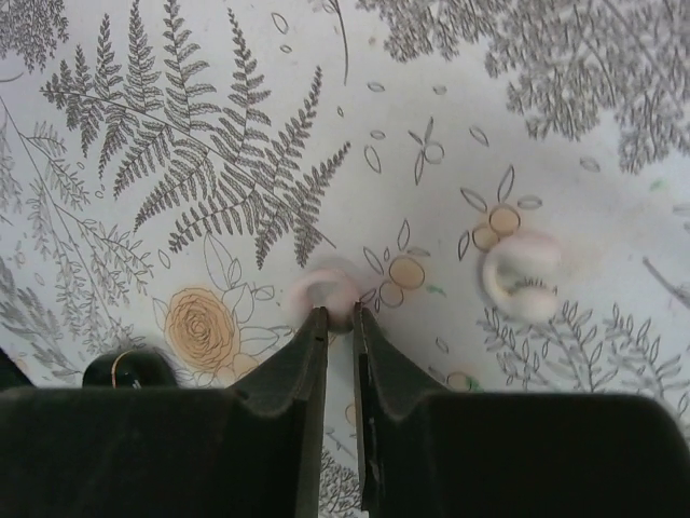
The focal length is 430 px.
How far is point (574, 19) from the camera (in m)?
0.118
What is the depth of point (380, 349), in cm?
10.3
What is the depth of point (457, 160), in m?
0.136
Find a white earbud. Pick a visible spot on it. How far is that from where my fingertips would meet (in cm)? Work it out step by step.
Where the fingertips would meet: at (341, 318), depth ≈ 14.9 cm
White earbud: at (530, 254), depth ≈ 13.3 cm
Forward = object depth − fingertip depth = 13.3 − 14.9 = -1.6 cm
Right of the fingertips ≈ 6.0 cm
Down from the fingertips ≈ -2.2 cm
Straight-line distance = √(forward² + right² + down²) = √((-1.6)² + 6.0² + (-2.2)²) = 6.6 cm
